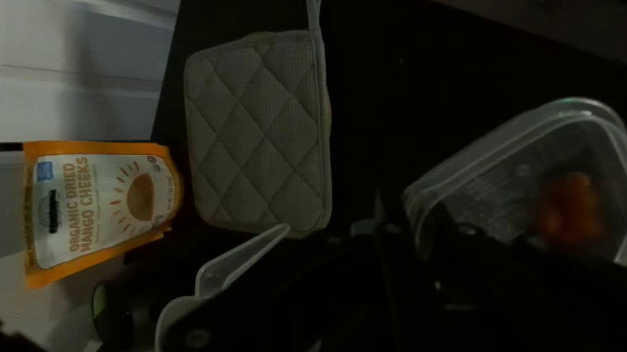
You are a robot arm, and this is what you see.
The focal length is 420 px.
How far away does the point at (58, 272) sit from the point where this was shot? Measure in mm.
463 millimetres
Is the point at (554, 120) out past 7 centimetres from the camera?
yes
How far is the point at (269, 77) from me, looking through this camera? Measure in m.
0.430 metres
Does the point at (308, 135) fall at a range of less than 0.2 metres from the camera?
no
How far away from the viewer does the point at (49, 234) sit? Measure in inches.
17.8 inches
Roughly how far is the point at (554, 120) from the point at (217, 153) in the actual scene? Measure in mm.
399 millimetres
